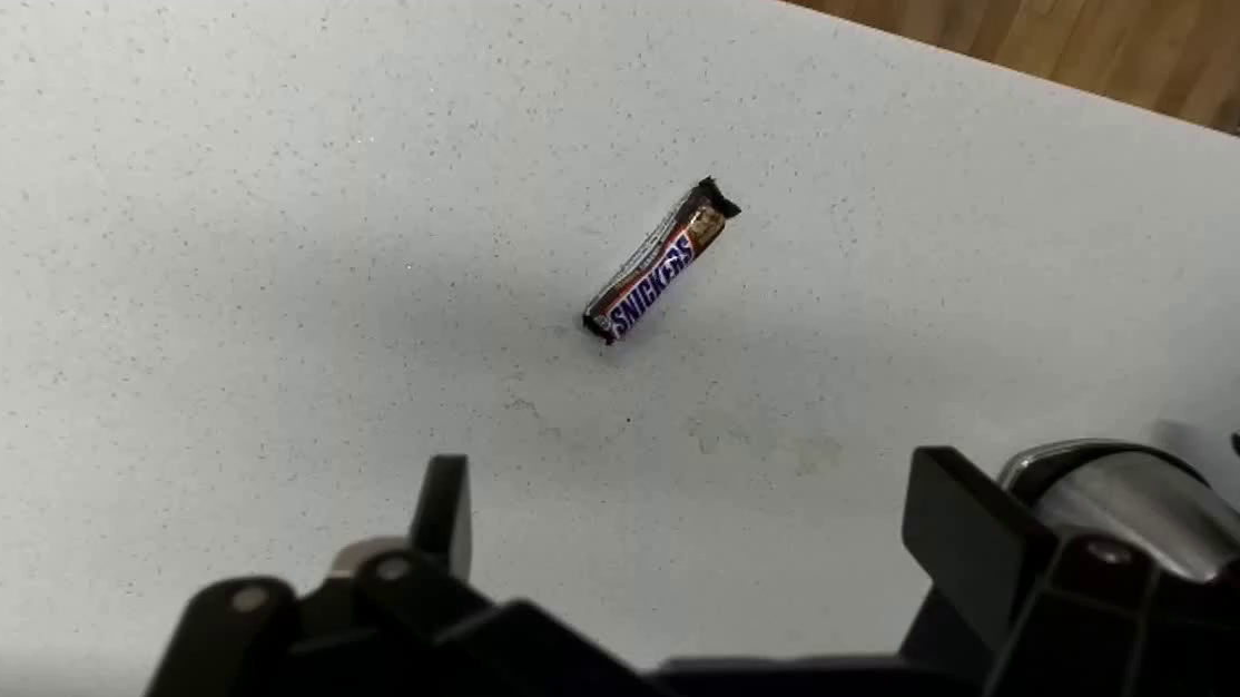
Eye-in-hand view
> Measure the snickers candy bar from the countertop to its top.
It stands 25 millimeters high.
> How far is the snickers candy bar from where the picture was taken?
About 519 millimeters from the camera.
